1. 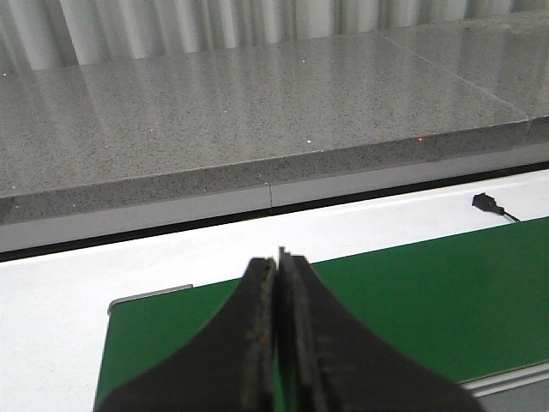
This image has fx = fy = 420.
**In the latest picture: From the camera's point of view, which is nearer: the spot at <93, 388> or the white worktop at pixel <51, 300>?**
the spot at <93, 388>

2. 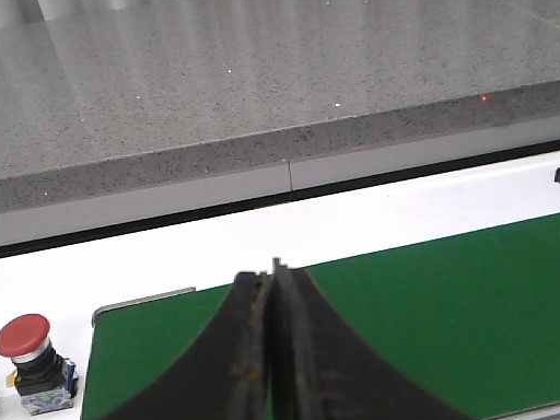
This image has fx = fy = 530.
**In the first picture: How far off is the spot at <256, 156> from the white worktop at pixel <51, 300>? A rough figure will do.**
12 inches

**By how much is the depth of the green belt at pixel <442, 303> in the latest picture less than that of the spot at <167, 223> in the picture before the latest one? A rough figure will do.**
9 inches

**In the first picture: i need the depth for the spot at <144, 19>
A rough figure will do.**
39 inches

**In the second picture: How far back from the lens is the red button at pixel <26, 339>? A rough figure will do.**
15 inches

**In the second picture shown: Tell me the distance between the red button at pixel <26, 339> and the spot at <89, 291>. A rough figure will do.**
6 inches

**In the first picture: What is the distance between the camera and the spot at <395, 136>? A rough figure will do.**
23 inches

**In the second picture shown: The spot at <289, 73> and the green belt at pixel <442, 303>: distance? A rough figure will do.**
15 inches

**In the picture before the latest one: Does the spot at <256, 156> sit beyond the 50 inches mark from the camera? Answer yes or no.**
no

